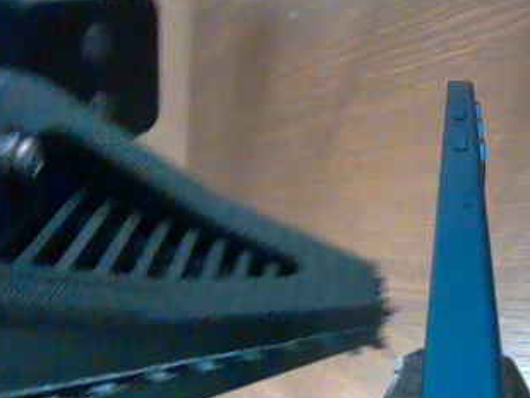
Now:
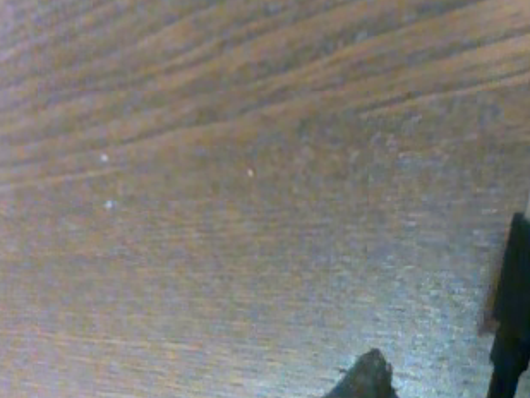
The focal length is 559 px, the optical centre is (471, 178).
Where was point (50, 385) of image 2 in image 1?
[409, 177]
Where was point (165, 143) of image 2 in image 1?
[522, 25]
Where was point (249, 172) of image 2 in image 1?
out of view
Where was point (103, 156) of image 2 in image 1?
[481, 38]
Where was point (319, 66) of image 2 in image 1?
out of view
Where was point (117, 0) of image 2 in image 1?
out of view
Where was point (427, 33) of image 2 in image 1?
out of view
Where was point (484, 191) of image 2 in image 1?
out of view
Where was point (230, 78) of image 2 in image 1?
out of view
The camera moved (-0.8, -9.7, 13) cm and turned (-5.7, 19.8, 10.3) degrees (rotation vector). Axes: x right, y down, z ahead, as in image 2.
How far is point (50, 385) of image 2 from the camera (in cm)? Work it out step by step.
Match in image 1: (409, 177)
Lens distortion: too large to triangulate
Depth ≈ 21.0 cm
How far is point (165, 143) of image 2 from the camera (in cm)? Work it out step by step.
Match in image 1: (522, 25)
Lens distortion: small
Corrected for the turn = (522, 25) rotated by (5.7, -19.8, -10.3) degrees = (289, -33)
Parallax in y = -33 - 143 = -176 px
Pixels from centre = -33 - 178 = -211 px
Depth = (focal length · move down - pixels from centre · move ahead) / parallax = (559 · (-9.7) - (-211) · 13) / (-176) = (-5422.3 - (-2743)) / (-176) = -2679.3 / (-176) = 15.2 cm
